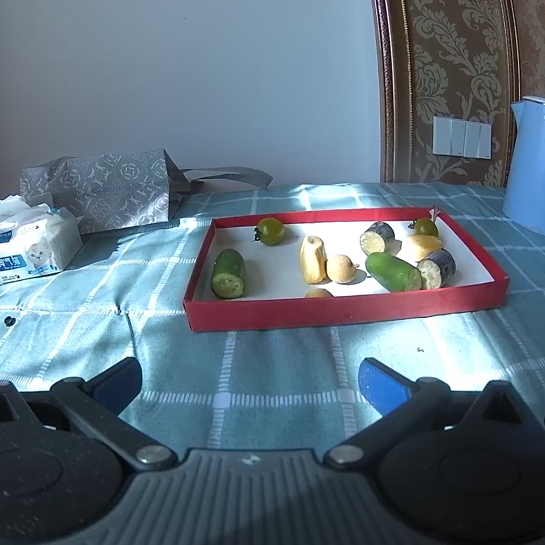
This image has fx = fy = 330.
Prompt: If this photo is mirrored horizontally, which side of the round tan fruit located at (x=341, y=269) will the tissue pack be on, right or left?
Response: right

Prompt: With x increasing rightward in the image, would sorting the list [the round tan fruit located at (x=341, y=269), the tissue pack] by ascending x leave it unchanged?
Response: no

